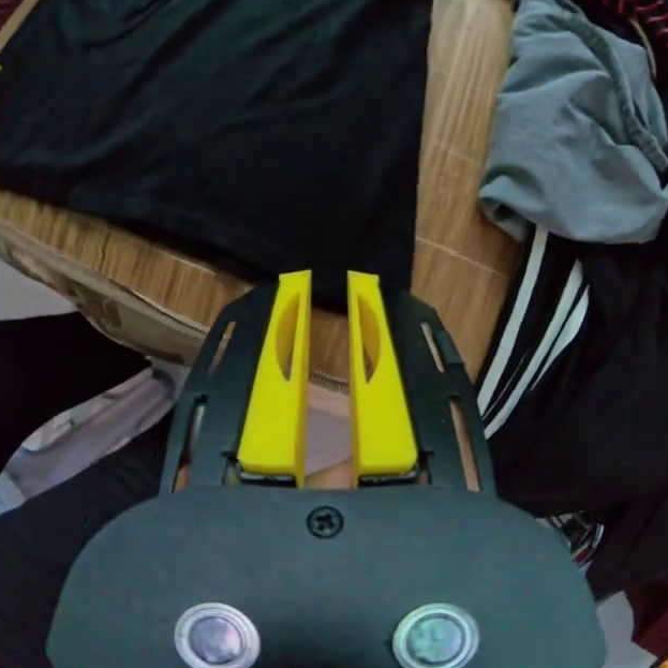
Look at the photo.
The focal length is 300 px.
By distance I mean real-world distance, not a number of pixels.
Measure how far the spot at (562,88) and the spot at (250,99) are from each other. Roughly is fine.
0.18 meters
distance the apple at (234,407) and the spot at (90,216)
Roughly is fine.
Not in view
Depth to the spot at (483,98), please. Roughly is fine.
0.13 meters
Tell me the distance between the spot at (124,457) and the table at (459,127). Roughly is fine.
0.39 meters
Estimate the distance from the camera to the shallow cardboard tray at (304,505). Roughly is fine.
Can't see any shallow cardboard tray
